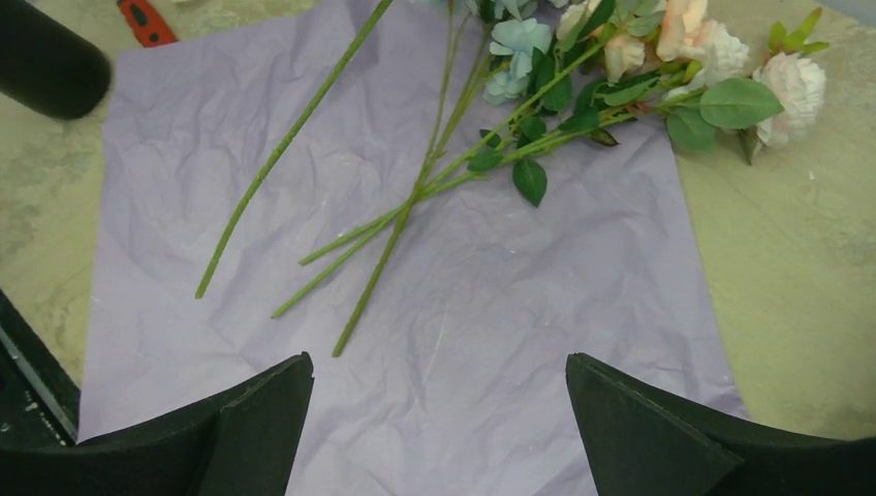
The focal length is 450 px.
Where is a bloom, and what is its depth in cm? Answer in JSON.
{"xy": [792, 76], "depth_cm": 31.0}
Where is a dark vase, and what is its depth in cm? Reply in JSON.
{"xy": [56, 71], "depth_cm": 45.6}
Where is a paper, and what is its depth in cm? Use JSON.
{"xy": [521, 284], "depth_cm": 37.5}
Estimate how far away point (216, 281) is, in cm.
42.4
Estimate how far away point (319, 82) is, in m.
0.445
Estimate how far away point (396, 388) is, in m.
0.374
